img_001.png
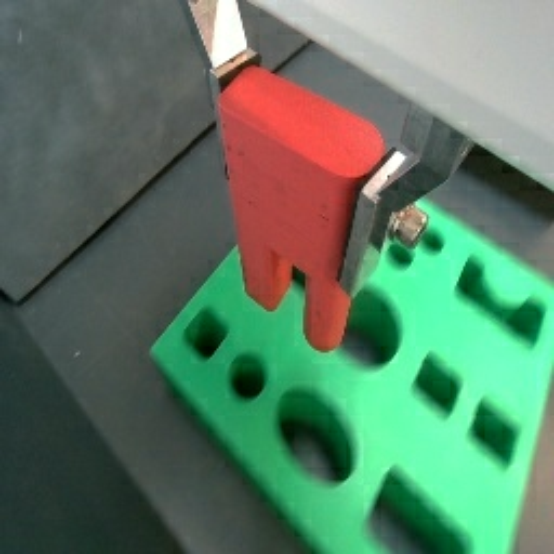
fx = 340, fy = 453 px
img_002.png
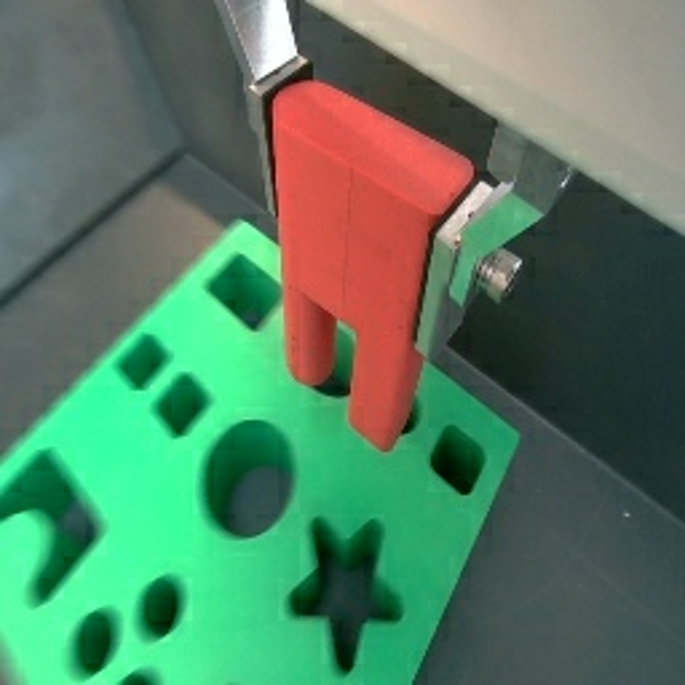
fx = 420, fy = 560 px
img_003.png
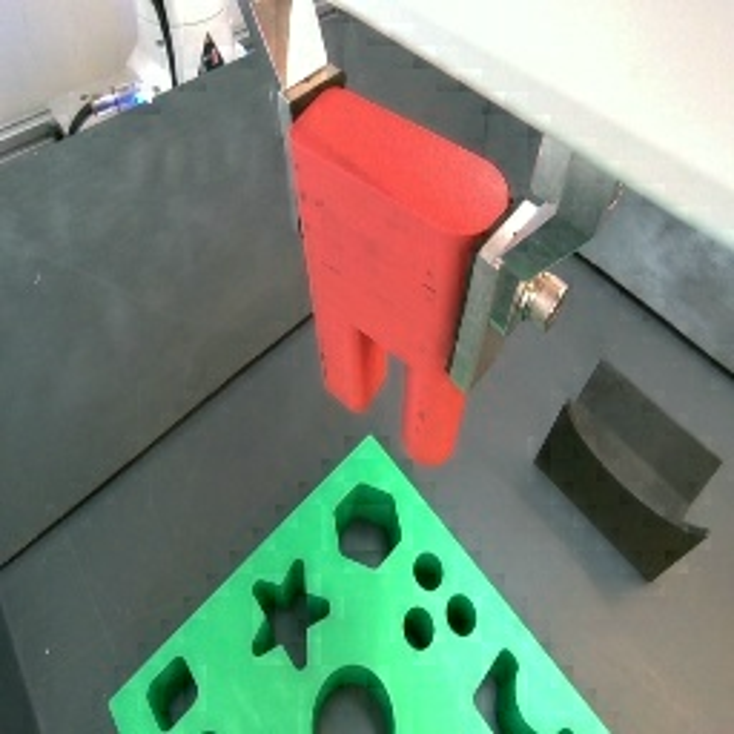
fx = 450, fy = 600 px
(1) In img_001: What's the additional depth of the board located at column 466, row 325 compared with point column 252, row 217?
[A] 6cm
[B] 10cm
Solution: B
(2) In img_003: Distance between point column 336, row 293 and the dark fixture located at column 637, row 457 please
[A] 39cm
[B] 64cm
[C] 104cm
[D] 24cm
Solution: A
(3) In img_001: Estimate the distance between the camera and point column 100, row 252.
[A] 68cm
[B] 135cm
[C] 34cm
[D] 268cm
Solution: C
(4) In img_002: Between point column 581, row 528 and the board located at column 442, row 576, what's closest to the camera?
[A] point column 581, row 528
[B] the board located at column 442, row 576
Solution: B
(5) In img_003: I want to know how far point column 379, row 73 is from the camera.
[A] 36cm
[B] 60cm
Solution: B
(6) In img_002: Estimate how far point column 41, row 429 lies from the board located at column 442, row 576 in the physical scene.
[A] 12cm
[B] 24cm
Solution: B
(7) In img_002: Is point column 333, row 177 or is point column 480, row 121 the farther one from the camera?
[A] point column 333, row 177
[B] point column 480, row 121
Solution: B
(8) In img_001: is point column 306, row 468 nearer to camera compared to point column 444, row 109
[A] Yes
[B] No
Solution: B
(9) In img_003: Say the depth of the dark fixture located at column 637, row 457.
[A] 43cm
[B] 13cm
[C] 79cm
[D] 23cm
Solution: A
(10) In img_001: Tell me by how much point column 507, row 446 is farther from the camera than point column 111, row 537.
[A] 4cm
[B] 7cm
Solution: A
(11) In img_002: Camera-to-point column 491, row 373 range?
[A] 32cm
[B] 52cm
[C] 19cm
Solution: A
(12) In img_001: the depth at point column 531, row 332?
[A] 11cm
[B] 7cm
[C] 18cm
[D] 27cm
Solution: D
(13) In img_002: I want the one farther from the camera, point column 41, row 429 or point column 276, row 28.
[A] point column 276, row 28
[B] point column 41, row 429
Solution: B
